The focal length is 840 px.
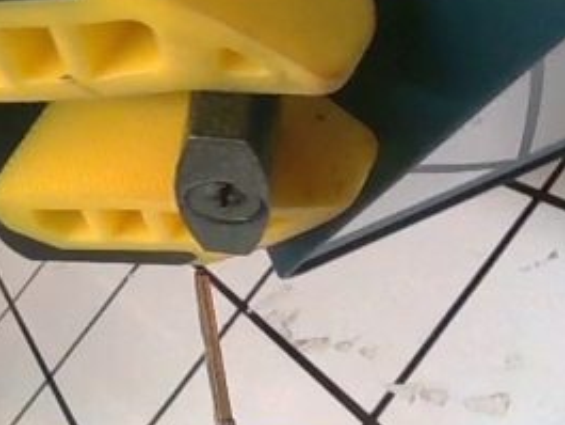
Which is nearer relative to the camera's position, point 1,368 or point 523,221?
point 523,221

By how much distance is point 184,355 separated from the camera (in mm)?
387

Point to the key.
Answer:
[214, 366]

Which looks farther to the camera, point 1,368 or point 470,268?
point 1,368

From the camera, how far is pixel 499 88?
0.108 m

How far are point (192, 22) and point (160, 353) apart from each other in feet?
1.057

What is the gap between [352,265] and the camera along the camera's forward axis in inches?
13.75

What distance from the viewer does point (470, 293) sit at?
30.3cm

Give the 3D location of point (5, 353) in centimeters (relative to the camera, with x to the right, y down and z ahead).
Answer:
(-16.9, 8.6, 50.6)

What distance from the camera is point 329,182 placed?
130mm

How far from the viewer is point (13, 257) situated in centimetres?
57.4

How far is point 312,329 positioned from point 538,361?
100 mm

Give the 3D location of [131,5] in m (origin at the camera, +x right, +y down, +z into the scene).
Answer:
(-0.017, -0.023, 0.093)

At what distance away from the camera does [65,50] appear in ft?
0.335

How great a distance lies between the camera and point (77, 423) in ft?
1.354

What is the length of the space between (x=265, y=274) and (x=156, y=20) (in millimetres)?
291

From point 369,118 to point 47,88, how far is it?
5.0cm

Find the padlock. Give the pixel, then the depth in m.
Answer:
(227,186), 0.117 m
